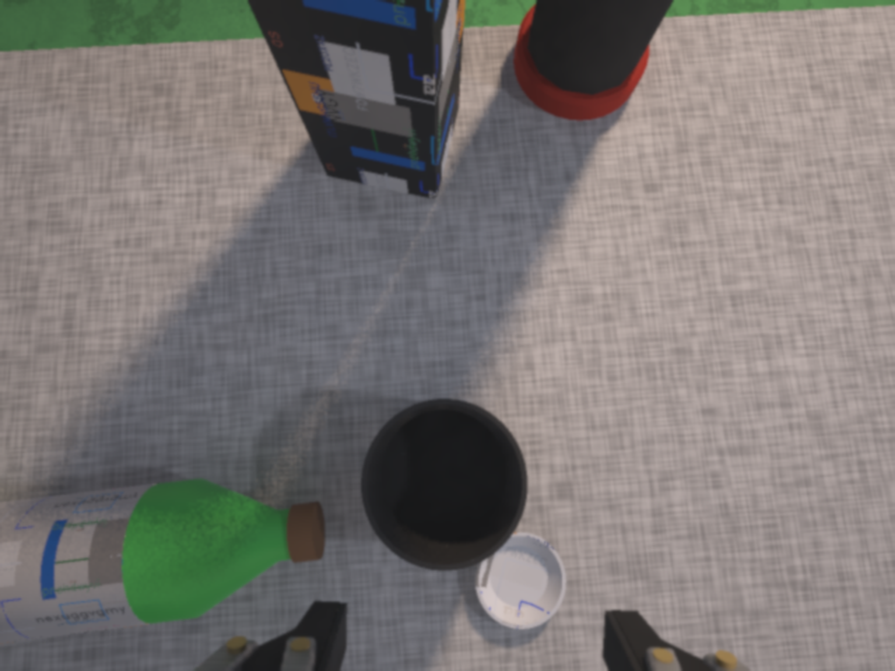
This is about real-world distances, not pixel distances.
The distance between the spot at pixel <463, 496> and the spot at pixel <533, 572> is 6.1 centimetres.
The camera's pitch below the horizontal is 80°.
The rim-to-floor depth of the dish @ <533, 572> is 0.7 centimetres.
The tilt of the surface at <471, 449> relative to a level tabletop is 0°.
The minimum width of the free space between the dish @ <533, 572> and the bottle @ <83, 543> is 8.8 centimetres.
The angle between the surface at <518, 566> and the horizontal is 0°.
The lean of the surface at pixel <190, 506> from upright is 38°.
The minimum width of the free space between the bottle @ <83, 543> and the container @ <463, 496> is 2.9 centimetres.
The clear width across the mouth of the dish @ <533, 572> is 4.8 centimetres.
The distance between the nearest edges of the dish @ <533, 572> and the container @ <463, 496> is 0.8 centimetres.
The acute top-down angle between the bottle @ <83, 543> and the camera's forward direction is 79°.
